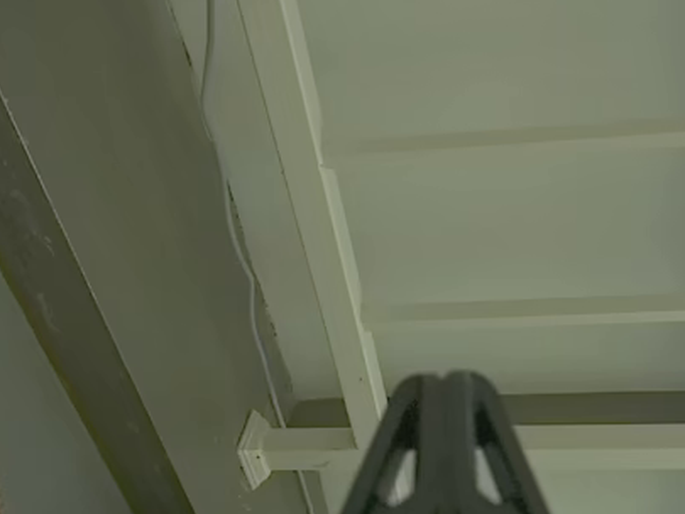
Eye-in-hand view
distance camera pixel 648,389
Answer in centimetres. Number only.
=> 114.7
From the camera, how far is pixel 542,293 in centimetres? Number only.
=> 111.9
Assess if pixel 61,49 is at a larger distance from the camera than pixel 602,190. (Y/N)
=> N.
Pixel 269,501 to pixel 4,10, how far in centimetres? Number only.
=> 66.9
